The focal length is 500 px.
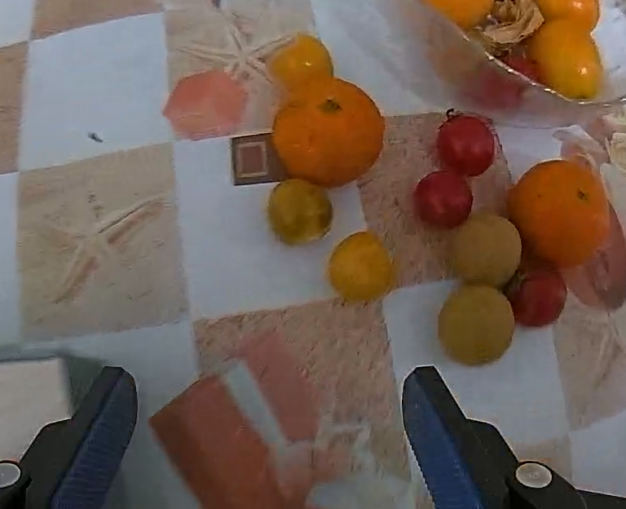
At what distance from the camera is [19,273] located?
159 mm

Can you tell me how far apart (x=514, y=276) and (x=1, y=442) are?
185mm

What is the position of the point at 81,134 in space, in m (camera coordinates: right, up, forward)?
(-0.088, 0.046, 0.175)

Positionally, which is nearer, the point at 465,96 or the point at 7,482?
the point at 7,482

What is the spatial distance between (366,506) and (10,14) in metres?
0.257

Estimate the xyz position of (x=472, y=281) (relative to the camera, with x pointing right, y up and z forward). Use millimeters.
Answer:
(53, -9, 160)

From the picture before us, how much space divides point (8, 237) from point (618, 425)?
0.247 m

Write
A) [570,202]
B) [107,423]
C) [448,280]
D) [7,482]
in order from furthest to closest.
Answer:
[448,280] → [570,202] → [107,423] → [7,482]

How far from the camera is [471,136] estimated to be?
170 millimetres

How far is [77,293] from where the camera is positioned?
160mm

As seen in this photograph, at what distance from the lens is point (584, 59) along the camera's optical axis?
0.168m

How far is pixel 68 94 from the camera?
7.03 inches

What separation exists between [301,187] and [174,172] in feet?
0.160

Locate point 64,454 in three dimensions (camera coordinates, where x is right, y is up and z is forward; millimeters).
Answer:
(-43, -35, 75)

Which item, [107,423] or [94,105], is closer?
[107,423]

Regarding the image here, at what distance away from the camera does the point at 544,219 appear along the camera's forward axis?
0.517 feet

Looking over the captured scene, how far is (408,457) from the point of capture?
158mm

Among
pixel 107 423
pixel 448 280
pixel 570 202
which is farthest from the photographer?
pixel 448 280

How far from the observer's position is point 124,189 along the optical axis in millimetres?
171

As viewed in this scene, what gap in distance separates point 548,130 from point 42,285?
211 millimetres

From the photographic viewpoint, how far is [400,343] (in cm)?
16.8

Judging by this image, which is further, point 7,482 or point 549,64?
point 549,64

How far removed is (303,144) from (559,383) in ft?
0.418
